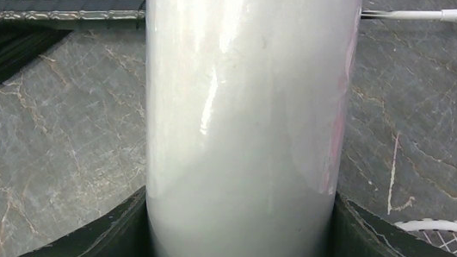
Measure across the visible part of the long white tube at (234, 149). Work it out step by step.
Actual size ≈ 5.6 cm
Edges: (147, 149), (340, 149)
Apparent size = 340 − 147 = 193 px
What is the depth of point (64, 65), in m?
0.336
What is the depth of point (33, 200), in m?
0.306
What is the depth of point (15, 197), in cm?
30.7
